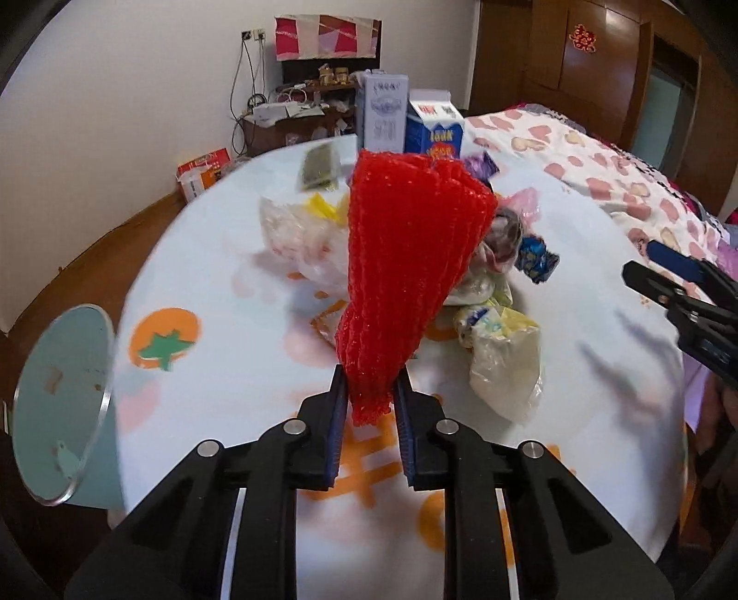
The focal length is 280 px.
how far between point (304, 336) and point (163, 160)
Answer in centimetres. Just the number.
193.4
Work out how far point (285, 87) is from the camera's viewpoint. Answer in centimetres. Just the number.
145.3
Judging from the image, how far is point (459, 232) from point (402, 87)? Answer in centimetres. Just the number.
30.8
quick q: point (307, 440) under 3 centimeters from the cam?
Nope.
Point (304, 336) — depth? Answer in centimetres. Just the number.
17.3
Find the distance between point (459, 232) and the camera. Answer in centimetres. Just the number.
6.6
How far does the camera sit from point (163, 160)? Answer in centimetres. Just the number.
128.6
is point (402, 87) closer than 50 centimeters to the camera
Yep.
